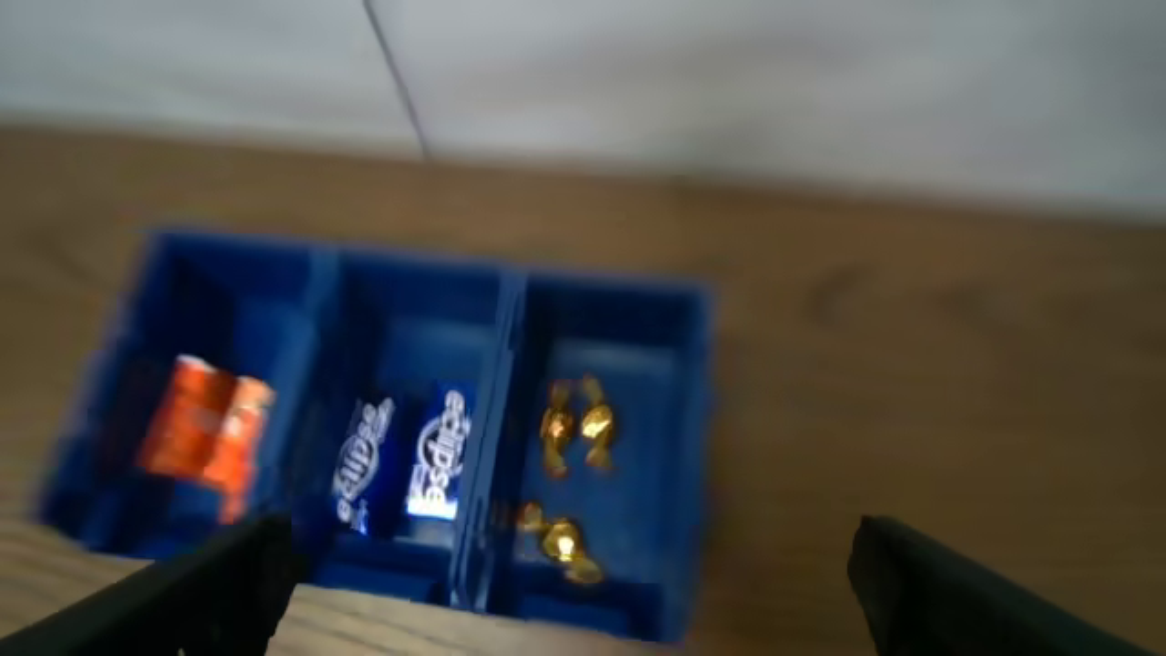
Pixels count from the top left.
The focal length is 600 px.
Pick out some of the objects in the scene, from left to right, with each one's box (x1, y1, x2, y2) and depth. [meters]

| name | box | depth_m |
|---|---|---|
| blue plastic tray | [38, 233, 711, 641] | 0.296 |
| orange candy packet | [137, 355, 235, 481] | 0.326 |
| orange candy packet | [202, 377, 275, 523] | 0.331 |
| blue candy packet | [332, 397, 395, 536] | 0.314 |
| blue candy packet | [406, 384, 474, 521] | 0.313 |
| gold wrapped candy | [519, 503, 603, 585] | 0.322 |
| gold wrapped candy | [539, 381, 574, 477] | 0.345 |
| gold wrapped candy | [579, 375, 614, 470] | 0.344 |

